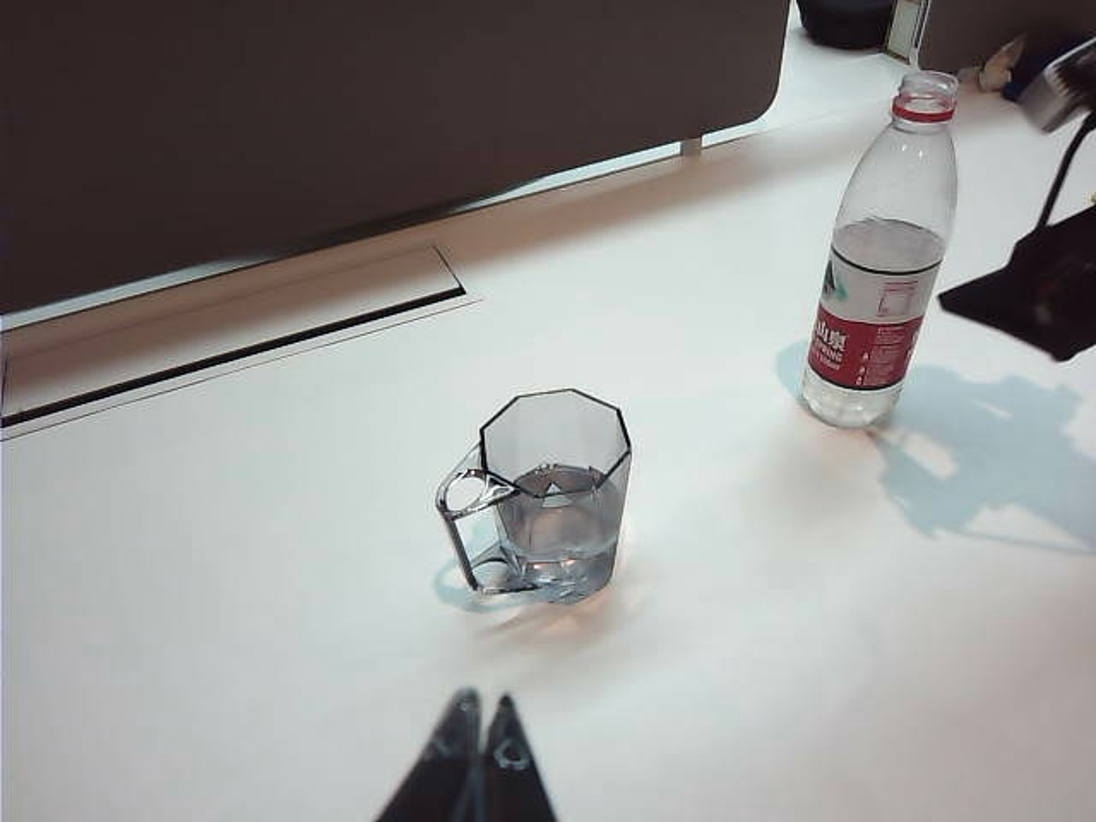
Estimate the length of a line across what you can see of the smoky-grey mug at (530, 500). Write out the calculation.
True span ~ 11.3 cm
Endpoints: (524, 593), (539, 393)
Span in pixels = sqrt((539 - 524)**2 + (593 - 393)**2) = 201 px
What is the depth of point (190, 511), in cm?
51.7
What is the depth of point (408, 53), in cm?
65.5
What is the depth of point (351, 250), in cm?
75.1
